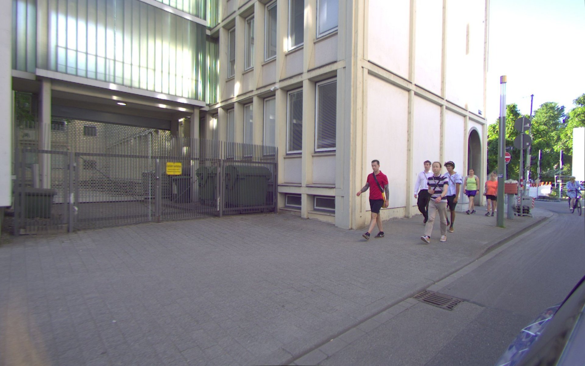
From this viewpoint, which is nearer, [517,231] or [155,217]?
[155,217]

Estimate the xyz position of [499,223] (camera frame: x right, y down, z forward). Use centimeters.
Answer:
(644, 128, 924)

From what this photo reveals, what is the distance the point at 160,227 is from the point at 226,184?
2.30 meters

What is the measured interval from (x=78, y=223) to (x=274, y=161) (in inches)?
218

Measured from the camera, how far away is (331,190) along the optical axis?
27.3 ft

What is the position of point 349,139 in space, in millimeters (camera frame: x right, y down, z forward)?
(1595, -1006, 7867)

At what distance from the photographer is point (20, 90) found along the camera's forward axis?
35.4ft

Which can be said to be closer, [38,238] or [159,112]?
[38,238]

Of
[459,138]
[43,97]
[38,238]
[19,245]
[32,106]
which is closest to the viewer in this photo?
[19,245]

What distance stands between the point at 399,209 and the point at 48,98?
13326 mm

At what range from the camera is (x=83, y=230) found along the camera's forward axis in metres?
6.33

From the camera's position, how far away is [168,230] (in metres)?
6.61

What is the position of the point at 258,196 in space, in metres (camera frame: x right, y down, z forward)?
(-0.94, 0.53, 9.58)

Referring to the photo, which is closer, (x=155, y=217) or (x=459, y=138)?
(x=155, y=217)

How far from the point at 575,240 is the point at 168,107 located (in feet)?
44.4

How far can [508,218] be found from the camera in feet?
34.3

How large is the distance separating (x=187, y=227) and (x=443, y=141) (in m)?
9.97

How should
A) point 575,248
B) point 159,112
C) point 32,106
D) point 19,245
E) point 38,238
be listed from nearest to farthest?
point 19,245, point 38,238, point 575,248, point 32,106, point 159,112

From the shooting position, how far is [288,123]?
1008 cm

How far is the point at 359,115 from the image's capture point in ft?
25.8

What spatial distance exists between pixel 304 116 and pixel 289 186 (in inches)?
84.9

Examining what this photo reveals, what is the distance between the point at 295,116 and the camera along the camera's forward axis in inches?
479

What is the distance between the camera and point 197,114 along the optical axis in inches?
579
